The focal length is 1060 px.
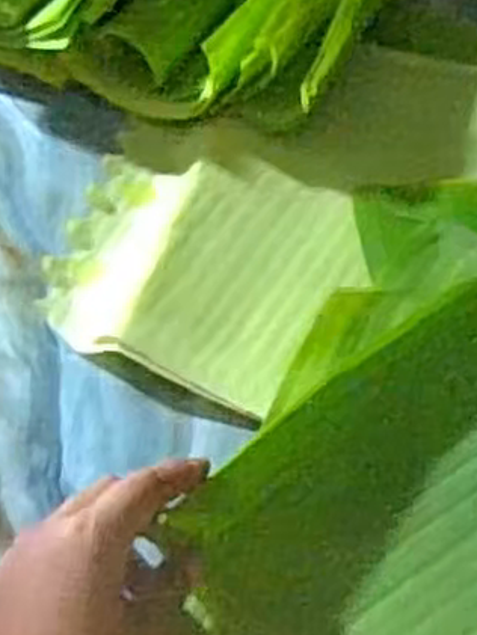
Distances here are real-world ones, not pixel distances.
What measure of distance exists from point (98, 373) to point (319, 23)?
0.767ft

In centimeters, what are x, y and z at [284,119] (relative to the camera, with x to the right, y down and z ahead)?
(2.6, -11.3, 59.9)

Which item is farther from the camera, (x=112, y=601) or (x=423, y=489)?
(x=423, y=489)

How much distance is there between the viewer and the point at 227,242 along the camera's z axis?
0.58 m

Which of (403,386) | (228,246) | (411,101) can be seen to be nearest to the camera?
(403,386)

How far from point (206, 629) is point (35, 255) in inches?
8.72

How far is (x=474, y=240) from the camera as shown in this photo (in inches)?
22.74

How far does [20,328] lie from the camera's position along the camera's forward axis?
1.815 ft

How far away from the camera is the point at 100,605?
39.2 centimetres

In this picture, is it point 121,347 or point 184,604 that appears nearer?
point 184,604

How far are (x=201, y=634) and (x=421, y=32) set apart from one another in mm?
399

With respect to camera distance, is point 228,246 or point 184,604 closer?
point 184,604

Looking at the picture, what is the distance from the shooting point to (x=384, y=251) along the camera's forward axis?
58.9 centimetres

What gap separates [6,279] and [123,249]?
6.4 centimetres

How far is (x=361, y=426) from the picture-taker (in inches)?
19.84

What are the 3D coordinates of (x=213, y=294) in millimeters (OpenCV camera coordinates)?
(-13, -12, 559)

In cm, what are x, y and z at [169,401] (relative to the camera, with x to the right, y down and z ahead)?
(-3.4, 4.2, 53.9)

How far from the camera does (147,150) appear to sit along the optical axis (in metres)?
0.62

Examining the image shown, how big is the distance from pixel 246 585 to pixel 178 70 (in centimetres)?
29.4

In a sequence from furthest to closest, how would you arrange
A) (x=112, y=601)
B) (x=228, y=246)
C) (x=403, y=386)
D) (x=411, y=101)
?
(x=411, y=101)
(x=228, y=246)
(x=403, y=386)
(x=112, y=601)

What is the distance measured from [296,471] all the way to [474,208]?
0.20m

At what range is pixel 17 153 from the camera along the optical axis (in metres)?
0.62

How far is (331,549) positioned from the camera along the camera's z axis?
1.559 ft
